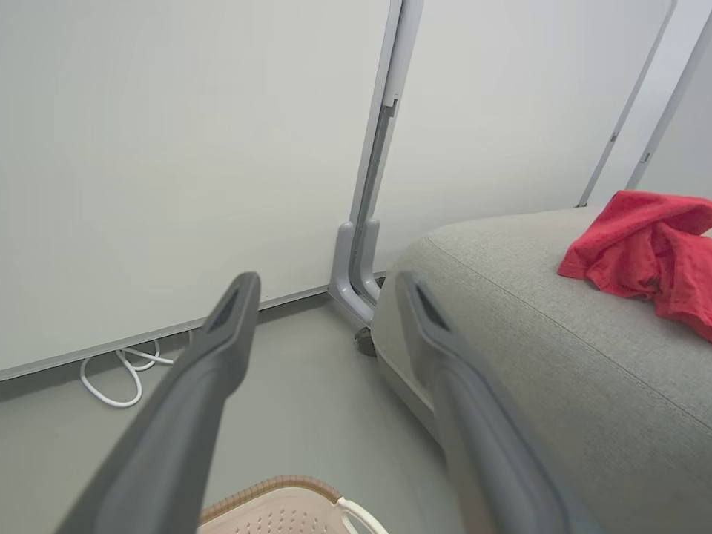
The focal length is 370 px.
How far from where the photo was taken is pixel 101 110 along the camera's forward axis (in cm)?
43.0

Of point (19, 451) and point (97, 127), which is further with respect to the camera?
point (19, 451)

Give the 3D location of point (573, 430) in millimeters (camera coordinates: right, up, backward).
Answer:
(223, -167, -378)

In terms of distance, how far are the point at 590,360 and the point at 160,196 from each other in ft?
1.939

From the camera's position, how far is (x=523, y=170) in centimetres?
109.9

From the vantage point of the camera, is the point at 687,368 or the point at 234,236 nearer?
the point at 687,368

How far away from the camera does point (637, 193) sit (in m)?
0.431

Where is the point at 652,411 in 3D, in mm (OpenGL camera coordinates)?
(271, -133, -336)

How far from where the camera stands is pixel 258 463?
55.2 cm

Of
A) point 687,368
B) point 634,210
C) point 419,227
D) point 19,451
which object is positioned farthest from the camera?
point 419,227

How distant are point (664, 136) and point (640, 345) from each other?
1.180m

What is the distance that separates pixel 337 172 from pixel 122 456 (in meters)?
0.692

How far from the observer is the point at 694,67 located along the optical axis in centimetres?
106.9

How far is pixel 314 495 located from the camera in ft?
1.270

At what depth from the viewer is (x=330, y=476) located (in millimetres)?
555

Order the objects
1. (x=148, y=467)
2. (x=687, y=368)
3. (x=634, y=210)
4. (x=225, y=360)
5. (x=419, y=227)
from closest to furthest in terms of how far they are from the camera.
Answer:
(x=148, y=467) < (x=225, y=360) < (x=687, y=368) < (x=634, y=210) < (x=419, y=227)

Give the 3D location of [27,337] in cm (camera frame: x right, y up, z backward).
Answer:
(-48.9, -10.5, -50.4)

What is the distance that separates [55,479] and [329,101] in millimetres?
709

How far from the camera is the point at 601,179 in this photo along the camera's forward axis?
135.2 cm

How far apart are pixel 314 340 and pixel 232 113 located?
19.38 inches

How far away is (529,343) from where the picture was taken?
16.52 inches

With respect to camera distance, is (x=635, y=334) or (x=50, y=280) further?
(x=50, y=280)

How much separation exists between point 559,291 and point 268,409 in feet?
1.625
